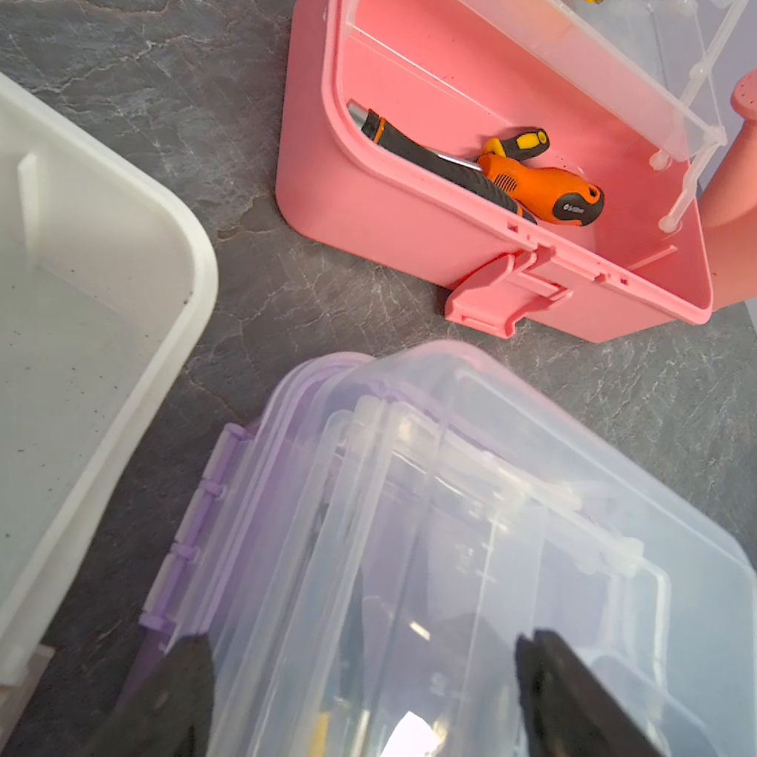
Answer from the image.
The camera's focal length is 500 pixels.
**Question:** Quick one: lateral offset from the jaws to the pink toolbox at column 392, row 47? Reply in plain English.
**Answer:** From here, 2.3 cm to the right.

**Question:** By how much should the gripper move forward to bring its tips level with the pink toolbox at column 392, row 47? Reply in plain English.
**Answer:** Approx. 29.1 cm.

**Question:** How should the TCP move vertically in its camera image, up or down, to point straight at the pink toolbox at column 392, row 47? Reply in plain English.
**Answer:** Up, in its own frame.

